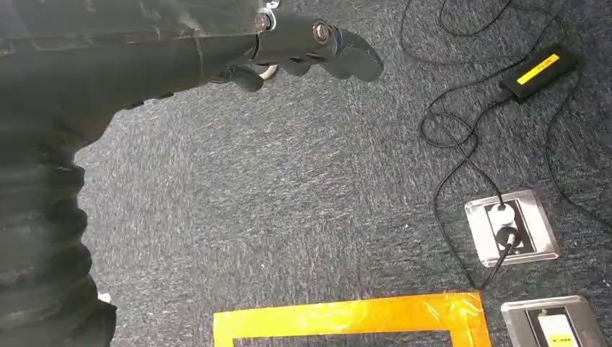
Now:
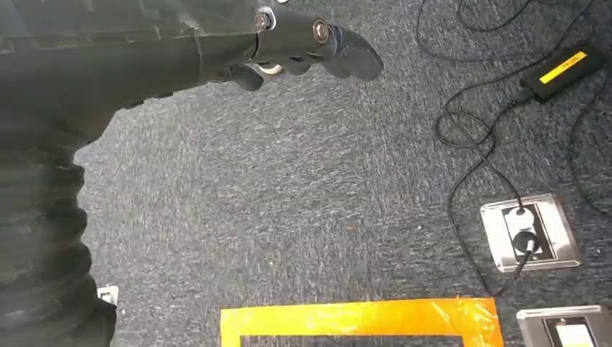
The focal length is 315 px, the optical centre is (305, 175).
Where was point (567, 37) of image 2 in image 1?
[541, 41]
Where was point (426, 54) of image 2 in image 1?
[410, 58]
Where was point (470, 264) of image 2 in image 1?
[456, 260]
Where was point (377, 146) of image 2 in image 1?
[365, 148]
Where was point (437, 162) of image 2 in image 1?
[423, 162]
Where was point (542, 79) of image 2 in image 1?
[519, 81]
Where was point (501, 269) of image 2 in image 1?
[485, 264]
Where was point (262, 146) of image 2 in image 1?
[252, 150]
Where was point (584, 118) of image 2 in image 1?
[559, 117]
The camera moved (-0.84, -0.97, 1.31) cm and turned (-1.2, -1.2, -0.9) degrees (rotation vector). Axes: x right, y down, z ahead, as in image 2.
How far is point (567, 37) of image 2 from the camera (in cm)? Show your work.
Match in image 1: (541, 41)
Lens distortion: small
Corrected for the turn = (541, 41) rotated by (1.2, 1.2, 0.9) degrees = (556, 35)
Shift in x = 556 − 567 = -11 px
Pixels from centre = 556 − 305 = 251 px
Depth = (focal length × move right − pixels from centre × move ahead) ÷ shift = (315 × (-0.84) − 251 × 1.31) ÷ (-11) = (-264.6 − 328.81) ÷ (-11) = -593.41 ÷ (-11) = 53.9 cm
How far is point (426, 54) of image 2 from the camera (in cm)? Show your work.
Match in image 1: (410, 58)
Lens distortion: small
Corrected for the turn = (410, 58) rotated by (1.2, 1.2, 0.9) degrees = (420, 51)
Shift in x = 420 − 426 = -6 px, too small to triangulate
Depth by eye ≈ 67.6 cm
